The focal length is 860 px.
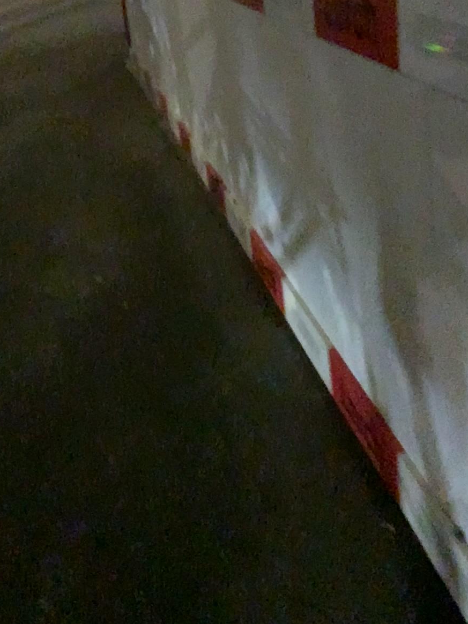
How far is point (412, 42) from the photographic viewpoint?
1.30 meters

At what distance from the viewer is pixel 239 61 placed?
2.82 meters

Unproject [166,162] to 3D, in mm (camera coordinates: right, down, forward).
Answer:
(-368, -824, 4699)

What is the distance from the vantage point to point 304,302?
247 cm

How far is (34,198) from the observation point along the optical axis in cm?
438

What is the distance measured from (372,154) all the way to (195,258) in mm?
1741

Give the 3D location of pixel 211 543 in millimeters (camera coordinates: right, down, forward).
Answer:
(-48, 499, 1914)

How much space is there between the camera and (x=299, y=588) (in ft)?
5.78

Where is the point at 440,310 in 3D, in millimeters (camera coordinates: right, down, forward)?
(356, -2, 1483)

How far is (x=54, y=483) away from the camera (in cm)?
217

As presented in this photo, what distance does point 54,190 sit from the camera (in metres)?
4.46

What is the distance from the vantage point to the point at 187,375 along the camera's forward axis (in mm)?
2556

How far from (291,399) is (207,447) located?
11.4 inches

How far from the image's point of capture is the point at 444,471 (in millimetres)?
1633

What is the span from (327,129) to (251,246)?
115 cm

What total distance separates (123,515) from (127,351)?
78 cm
